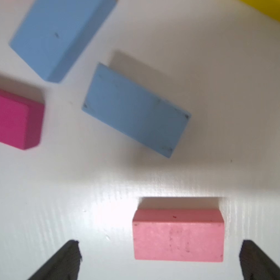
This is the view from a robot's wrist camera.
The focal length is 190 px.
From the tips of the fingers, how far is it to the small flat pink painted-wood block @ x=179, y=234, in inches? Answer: 1.1 inches
